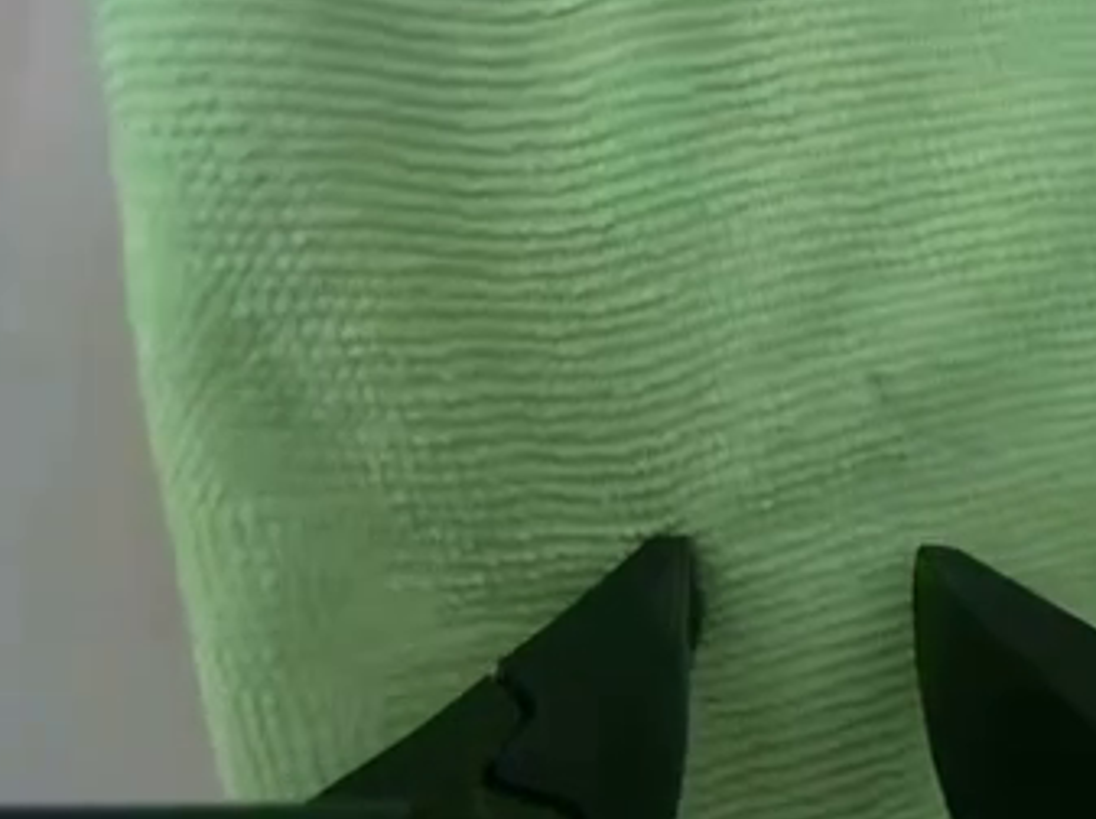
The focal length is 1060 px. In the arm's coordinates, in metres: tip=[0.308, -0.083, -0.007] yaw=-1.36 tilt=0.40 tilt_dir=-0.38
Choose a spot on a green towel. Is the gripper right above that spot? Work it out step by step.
Green towel: pixel (821, 186)
Where the gripper would land: (776, 574)
Gap right in the image ≈ 0.005 m
Gap up in the image ≈ 0.043 m
Image right, in the arm's axes = (cos(yaw), sin(yaw)) = (cos(-1.36), sin(-1.36)) = (0.209, -0.978)
Image up, in the arm's axes = (-sin(yaw), cos(yaw)) = (0.978, 0.209)
Move = gap right × image right + gap up × image up = 0.005 × (0.209, -0.978) + 0.043 × (0.978, 0.209) = (0.043, 0.004) m
Goal = tip + move = (0.308, -0.083) + (0.043, 0.004) = (0.351, -0.079) m
Distance to move = √(0.043² + 0.004²) = 0.043 m
Lined up (within 0.02 m)? 0.043 ≥ 0.02, so no
